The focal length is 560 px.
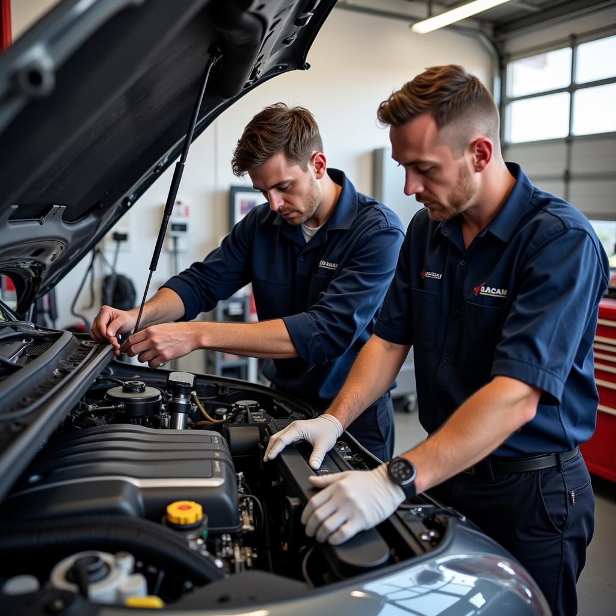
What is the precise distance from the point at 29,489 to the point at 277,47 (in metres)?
1.08

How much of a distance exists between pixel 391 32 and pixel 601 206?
97.6 inches

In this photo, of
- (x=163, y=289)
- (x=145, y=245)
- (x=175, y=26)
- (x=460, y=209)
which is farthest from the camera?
(x=145, y=245)

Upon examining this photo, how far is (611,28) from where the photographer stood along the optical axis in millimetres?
4762

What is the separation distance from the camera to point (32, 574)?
81 centimetres

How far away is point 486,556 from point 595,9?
544 cm

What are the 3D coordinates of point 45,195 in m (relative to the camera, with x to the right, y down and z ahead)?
(-0.56, -0.24, 1.19)

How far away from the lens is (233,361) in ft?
14.8

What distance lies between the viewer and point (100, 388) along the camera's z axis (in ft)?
5.41

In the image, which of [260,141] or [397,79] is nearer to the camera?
[260,141]

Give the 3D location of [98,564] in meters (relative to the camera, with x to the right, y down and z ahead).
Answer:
(-0.26, 0.32, 0.71)

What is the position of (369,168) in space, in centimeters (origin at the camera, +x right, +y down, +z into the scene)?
(57, -130, 522)

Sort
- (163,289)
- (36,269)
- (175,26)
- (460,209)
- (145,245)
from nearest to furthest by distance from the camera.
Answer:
(175,26) → (460,209) → (36,269) → (163,289) → (145,245)

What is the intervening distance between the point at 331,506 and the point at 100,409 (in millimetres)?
622

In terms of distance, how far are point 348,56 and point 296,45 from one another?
3.95 m

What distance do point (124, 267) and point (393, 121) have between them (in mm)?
3667

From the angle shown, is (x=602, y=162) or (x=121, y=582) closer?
(x=121, y=582)

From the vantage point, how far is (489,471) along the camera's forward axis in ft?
4.05

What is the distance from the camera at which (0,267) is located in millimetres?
1358

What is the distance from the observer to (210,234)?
4730mm

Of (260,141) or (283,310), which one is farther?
(283,310)

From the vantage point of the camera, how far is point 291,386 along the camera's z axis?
1.82m

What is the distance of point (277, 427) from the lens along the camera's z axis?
1337 millimetres
